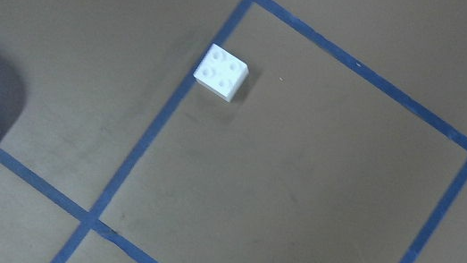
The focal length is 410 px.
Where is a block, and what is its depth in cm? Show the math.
Position in the image: (220, 72)
Endpoints: (202, 60), (240, 85)
Apparent span = √((240 − 202)² + (85 − 60)²) = 45 px
Real span ≈ 3.6 cm
Distance = focal length × real span / apparent span = 410 × 3.6 / 45 = 32.8 cm
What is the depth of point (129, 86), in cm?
35.6
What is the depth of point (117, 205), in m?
0.350
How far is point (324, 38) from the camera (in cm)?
36.3
